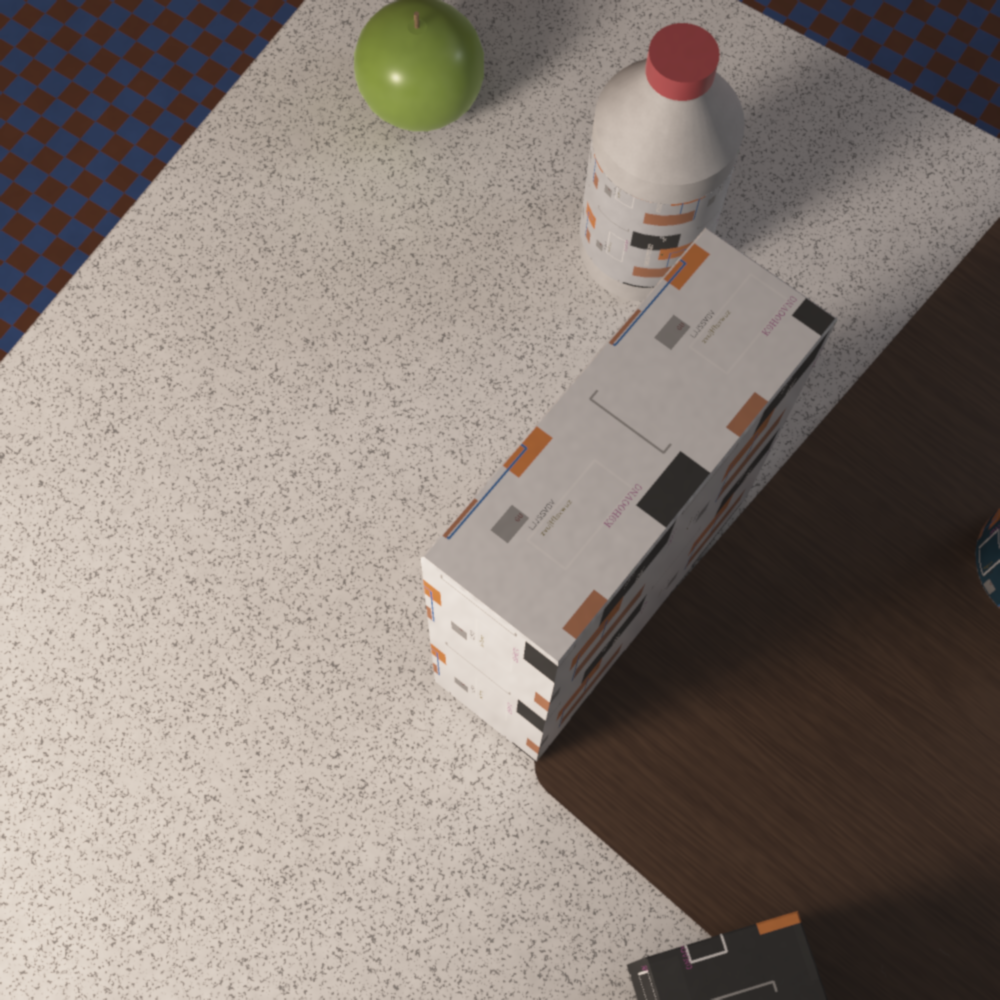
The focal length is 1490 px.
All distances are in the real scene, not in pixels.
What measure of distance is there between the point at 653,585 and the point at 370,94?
31.4 centimetres

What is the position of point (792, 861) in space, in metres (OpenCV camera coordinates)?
(0.132, 0.163, 0.671)

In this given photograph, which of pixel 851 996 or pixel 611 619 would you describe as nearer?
pixel 611 619

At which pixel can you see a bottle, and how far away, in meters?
(658, 161), 0.654 meters

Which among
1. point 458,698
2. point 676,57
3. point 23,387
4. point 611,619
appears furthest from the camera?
point 23,387

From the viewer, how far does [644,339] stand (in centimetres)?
54.0

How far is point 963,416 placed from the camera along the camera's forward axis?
0.745 m

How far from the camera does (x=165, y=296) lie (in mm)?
762

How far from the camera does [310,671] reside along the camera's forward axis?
0.698 m

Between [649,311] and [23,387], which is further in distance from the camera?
[23,387]

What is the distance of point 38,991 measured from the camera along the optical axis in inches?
25.54

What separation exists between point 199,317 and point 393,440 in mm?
121

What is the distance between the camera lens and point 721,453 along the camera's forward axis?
0.526m

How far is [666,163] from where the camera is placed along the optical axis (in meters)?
0.654

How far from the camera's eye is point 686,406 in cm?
53.1

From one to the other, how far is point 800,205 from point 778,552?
19.4 centimetres

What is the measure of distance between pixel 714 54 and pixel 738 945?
36.5 cm

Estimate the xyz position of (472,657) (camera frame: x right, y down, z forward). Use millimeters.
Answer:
(-11, 62, 589)
